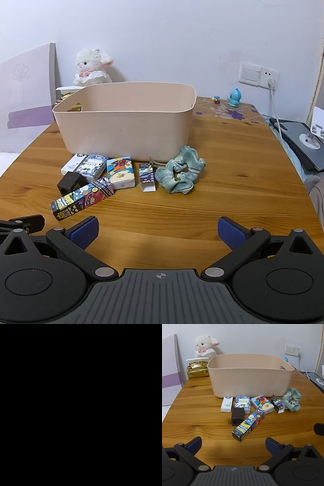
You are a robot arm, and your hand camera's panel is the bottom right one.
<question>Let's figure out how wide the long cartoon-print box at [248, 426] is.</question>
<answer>3.3 cm.</answer>
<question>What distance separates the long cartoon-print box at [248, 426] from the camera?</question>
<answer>24.8 cm.</answer>
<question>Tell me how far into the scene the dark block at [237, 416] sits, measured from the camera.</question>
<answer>26.0 cm.</answer>
